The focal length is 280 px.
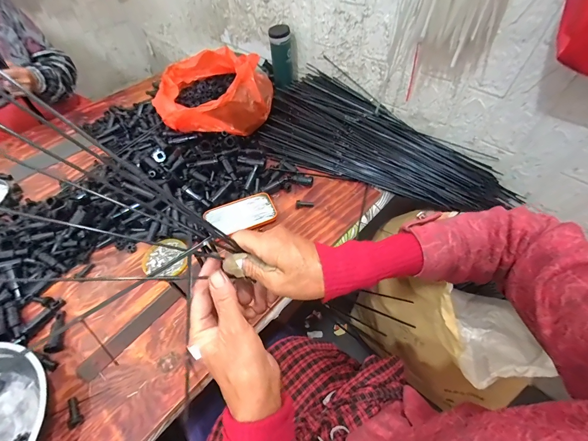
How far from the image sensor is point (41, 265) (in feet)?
1.72

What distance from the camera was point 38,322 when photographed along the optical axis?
479 mm

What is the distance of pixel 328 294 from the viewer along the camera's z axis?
0.906 feet

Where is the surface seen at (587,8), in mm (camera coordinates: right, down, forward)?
(364, -262, 349)

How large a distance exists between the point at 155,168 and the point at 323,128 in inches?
16.22

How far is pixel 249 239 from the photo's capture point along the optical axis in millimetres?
286

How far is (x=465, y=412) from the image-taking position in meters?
0.36

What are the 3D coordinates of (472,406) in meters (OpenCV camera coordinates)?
(0.229, 0.238, 0.361)

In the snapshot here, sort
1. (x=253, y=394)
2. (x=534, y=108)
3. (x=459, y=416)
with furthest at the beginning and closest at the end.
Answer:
(x=534, y=108) > (x=459, y=416) > (x=253, y=394)

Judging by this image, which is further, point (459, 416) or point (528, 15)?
point (528, 15)

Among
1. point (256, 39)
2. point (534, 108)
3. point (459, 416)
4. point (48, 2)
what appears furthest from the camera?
point (48, 2)

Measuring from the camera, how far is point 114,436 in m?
0.39

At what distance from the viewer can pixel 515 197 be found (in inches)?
25.82

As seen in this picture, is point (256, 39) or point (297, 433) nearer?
point (297, 433)

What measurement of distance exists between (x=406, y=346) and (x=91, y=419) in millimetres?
828

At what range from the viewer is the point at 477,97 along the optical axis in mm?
594

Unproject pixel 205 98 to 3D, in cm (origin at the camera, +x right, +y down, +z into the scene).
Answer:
(-23.9, -33.1, 76.3)

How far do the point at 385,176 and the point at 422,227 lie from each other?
362 millimetres

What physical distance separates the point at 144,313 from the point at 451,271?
0.47 meters

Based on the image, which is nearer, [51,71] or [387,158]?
[387,158]

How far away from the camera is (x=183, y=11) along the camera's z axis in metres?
1.10

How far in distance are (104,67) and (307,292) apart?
1941 mm

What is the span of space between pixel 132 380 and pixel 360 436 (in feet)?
1.15
